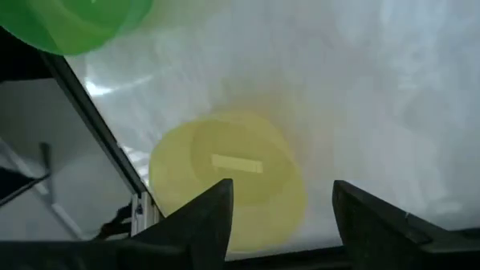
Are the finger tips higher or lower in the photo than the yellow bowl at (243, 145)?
lower
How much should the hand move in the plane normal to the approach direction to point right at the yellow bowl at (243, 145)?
left 2.4 centimetres; down 2.5 centimetres
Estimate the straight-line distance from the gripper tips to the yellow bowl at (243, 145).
12.8 centimetres
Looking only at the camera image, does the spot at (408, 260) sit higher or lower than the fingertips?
lower
